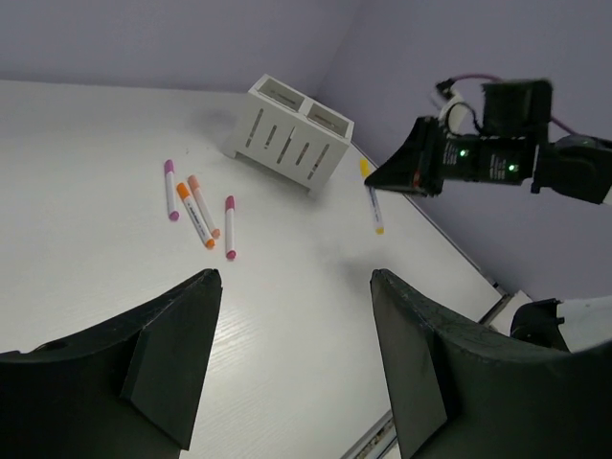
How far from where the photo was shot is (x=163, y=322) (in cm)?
9.2

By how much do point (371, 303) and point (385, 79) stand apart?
23.43 inches

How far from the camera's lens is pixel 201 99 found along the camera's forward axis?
77.5 cm

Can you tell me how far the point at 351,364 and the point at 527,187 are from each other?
0.539 meters

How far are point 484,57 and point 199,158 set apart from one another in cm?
60.0

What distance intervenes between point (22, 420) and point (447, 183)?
2.957 feet

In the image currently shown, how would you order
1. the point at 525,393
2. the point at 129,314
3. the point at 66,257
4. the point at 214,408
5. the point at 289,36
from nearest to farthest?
the point at 525,393 → the point at 129,314 → the point at 214,408 → the point at 66,257 → the point at 289,36

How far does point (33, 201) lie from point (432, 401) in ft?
1.674

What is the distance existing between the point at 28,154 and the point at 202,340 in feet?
1.662

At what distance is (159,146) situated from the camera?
614 mm

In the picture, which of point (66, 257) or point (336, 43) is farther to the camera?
point (336, 43)

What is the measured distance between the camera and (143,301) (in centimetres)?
41.7

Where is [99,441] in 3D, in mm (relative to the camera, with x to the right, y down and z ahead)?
(-38, 39, 68)

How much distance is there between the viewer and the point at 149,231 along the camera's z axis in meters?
0.487

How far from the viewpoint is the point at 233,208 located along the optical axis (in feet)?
1.901

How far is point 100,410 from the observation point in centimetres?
6.5

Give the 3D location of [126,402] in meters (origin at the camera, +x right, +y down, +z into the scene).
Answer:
(-0.036, 0.034, 0.074)

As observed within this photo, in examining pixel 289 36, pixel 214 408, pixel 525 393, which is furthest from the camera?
pixel 289 36

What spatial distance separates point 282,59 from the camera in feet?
2.953

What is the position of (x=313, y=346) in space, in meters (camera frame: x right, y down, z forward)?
(0.010, 0.149, 0.476)

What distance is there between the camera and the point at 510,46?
2.356ft

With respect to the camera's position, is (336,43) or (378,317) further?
(336,43)

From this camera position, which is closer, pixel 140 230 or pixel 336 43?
pixel 140 230
